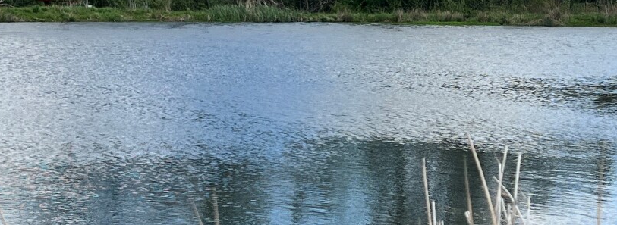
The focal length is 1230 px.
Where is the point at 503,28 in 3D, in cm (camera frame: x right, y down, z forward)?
(601, -260, 3800)

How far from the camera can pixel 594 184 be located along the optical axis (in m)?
7.81

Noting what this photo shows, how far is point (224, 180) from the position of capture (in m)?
7.80

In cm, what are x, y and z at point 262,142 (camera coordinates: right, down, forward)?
(-36, 23, 976)

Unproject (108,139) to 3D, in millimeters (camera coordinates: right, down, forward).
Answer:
(-1582, 210, 9754)

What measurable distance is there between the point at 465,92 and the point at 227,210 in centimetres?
821

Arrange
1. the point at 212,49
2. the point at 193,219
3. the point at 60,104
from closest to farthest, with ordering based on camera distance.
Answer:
the point at 193,219, the point at 60,104, the point at 212,49

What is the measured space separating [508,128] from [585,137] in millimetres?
811

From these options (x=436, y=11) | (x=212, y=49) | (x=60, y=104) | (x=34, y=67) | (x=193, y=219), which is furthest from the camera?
(x=436, y=11)

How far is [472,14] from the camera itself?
4519 cm

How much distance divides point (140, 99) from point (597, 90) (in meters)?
5.77

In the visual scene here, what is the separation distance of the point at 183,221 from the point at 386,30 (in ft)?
93.4

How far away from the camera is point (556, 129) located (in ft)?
35.6

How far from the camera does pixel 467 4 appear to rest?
49283 mm

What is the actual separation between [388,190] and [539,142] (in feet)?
8.98

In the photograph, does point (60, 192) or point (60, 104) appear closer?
point (60, 192)

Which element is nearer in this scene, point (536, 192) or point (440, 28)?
point (536, 192)

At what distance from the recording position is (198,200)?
7.06 metres

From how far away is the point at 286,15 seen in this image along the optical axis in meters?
42.7

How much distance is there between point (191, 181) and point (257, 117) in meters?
3.82

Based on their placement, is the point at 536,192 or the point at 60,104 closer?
the point at 536,192

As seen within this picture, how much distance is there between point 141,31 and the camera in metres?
31.4

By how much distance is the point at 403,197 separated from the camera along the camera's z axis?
727 centimetres
